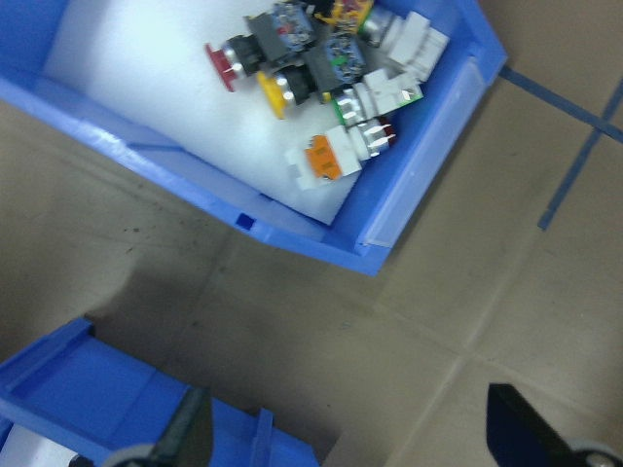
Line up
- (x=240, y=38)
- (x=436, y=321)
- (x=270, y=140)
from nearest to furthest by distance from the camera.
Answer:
(x=240, y=38) → (x=270, y=140) → (x=436, y=321)

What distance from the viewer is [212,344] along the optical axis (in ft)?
1.375

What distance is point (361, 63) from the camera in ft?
1.089

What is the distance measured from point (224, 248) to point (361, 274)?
0.126 meters

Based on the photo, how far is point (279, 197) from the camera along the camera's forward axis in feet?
1.256

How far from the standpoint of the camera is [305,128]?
1.215ft

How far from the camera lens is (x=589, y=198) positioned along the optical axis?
40.2cm

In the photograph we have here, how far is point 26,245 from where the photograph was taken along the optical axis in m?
0.401

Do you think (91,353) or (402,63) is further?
(91,353)

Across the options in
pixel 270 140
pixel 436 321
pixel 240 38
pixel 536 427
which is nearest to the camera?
pixel 536 427

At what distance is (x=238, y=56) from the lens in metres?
0.331

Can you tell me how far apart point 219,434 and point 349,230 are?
7.76 inches

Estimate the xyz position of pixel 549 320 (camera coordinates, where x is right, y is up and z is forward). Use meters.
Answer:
(0.219, -0.082, 0.421)

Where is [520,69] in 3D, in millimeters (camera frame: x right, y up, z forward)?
(174, 139, 381)

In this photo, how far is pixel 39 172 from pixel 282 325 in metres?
0.253

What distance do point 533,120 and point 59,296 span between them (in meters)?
0.450

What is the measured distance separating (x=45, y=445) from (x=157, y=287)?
6.55 inches

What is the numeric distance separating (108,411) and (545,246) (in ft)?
1.267

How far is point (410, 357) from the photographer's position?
42.5 centimetres

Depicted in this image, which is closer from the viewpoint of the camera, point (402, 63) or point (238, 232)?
point (402, 63)

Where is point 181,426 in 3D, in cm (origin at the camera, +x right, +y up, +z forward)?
(-3.6, -5.2, 12.0)

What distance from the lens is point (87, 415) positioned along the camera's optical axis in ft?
1.010

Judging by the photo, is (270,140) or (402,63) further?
(270,140)
